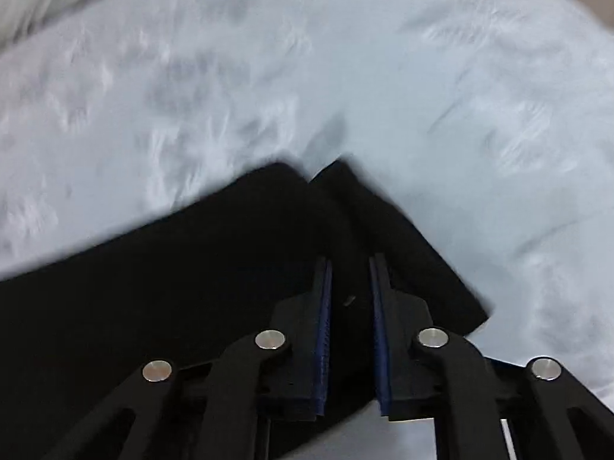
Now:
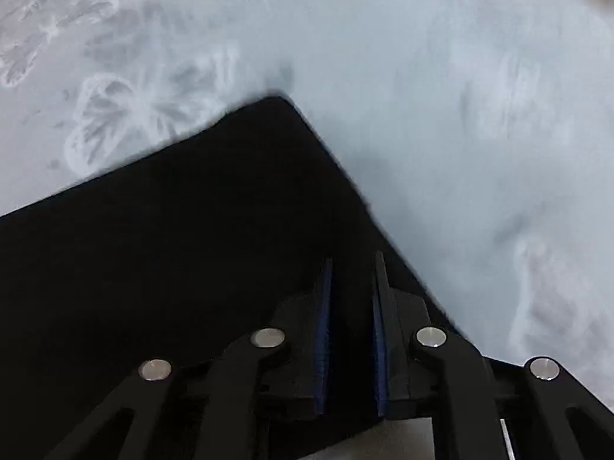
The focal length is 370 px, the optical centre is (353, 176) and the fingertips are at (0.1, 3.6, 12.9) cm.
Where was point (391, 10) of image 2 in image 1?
[423, 61]
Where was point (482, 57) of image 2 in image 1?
[502, 102]
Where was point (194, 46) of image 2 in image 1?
[253, 97]
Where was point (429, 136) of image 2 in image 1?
[461, 174]
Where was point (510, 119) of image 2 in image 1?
[526, 156]
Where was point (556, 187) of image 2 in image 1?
[563, 212]
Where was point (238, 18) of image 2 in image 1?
[289, 71]
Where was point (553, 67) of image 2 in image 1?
[563, 106]
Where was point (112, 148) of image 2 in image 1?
[193, 190]
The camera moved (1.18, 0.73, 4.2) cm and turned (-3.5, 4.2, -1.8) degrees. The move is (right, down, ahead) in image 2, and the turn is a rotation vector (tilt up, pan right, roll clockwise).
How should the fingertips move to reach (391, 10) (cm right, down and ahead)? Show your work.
In image 1: (423, 61)
Lens distortion: too large to triangulate
Depth by eye: about 23.2 cm
Right of the camera: about 2.6 cm
Down from the camera: about -11.3 cm
Offset = (right, down, depth) - fingertips = (2.6, -11.3, 23.2) - (0.1, 3.6, 12.9) = (2.5, -14.9, 10.3) cm
Is that point where the fingertips would close? no
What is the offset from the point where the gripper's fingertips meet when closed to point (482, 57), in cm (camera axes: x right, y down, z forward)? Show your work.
In image 1: (502, 102)
Lens distortion: too large to triangulate
Depth by eye: about 20.1 cm
Right of the camera: about 7.6 cm
Down from the camera: about -7.1 cm
Offset = (right, down, depth) - fingertips = (7.6, -7.1, 20.1) - (0.1, 3.6, 12.9) = (7.5, -10.7, 7.2) cm
Is that point where the fingertips would close? no
